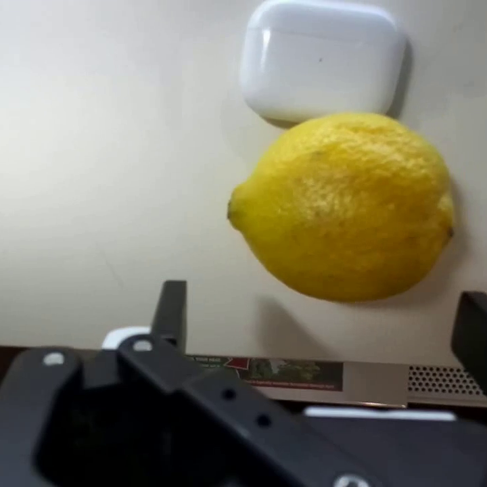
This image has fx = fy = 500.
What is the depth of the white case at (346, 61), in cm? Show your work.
True size ≈ 6.2 cm
Endpoints: (241, 61), (405, 61)
Size in pixels = 405 - 241 = 164 px
Distance from the camera = focal length * true size / size in pixels = 500 * 6.2 / 164 = 18.9 cm
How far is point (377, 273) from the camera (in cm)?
15.9
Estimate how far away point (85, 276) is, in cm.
23.1
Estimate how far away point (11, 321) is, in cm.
24.2
